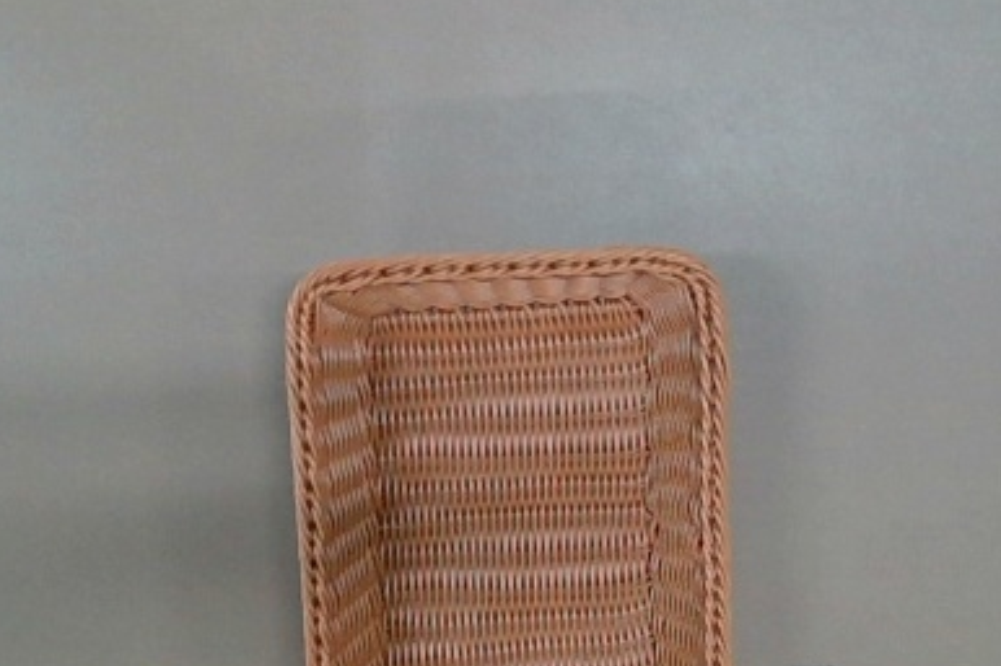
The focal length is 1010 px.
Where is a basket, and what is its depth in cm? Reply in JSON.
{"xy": [506, 418], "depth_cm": 61.8}
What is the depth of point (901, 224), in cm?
61.6
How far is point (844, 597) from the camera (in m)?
0.64
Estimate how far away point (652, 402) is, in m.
0.62
